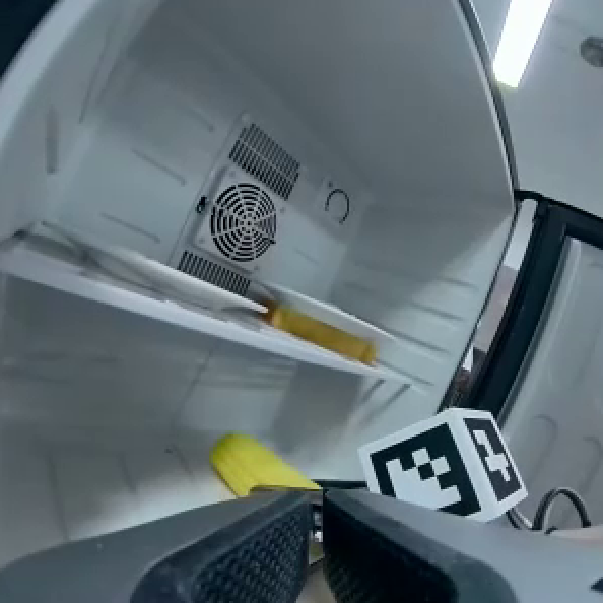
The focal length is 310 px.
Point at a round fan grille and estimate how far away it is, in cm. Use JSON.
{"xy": [248, 222], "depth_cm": 29.9}
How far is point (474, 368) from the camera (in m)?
0.30
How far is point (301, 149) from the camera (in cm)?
31.9
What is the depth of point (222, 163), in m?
0.27
